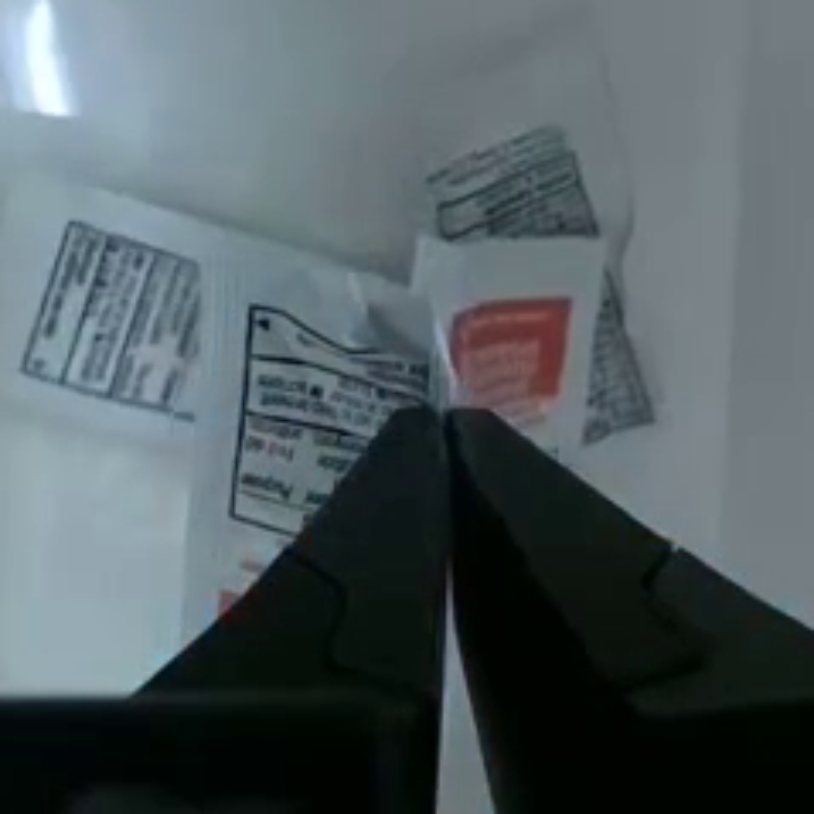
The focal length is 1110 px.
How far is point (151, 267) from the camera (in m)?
0.155
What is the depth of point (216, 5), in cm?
15.1
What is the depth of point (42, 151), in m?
0.153
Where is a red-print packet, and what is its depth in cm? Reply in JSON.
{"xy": [509, 287], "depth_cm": 15.8}
